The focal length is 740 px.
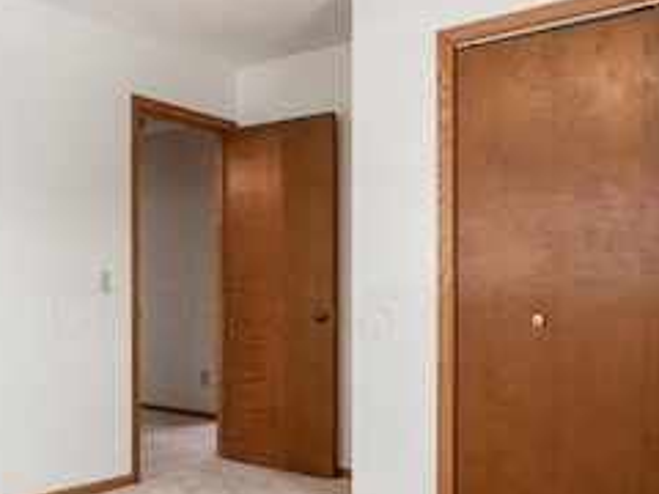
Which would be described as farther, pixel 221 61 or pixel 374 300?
pixel 221 61

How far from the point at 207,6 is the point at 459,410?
7.27 feet

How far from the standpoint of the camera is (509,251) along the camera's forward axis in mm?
2964

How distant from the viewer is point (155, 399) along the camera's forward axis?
6553 millimetres

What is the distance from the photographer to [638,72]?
279 centimetres

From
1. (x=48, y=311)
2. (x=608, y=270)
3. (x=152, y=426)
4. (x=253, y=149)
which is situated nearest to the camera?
(x=608, y=270)

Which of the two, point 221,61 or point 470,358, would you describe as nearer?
point 470,358

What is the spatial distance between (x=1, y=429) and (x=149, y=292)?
11.6 feet

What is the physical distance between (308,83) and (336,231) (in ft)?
3.01

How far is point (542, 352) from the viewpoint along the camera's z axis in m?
2.88

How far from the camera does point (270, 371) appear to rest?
4360 millimetres

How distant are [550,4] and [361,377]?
5.34 feet

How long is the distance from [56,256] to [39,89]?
80cm

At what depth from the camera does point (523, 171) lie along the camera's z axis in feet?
9.70

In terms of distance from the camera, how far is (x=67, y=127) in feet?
11.7

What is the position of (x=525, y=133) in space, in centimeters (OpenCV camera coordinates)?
(71, -41, 296)

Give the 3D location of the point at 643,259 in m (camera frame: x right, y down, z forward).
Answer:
(1.05, 0.06, 2.73)

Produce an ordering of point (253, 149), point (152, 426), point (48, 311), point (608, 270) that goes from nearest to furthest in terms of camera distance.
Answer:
point (608, 270)
point (48, 311)
point (253, 149)
point (152, 426)

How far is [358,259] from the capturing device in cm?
332

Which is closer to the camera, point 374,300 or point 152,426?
point 374,300

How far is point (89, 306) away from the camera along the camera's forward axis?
12.0 feet

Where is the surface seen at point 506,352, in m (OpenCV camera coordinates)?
(0.66, 0.42, 2.95)

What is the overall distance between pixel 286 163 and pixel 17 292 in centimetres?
175
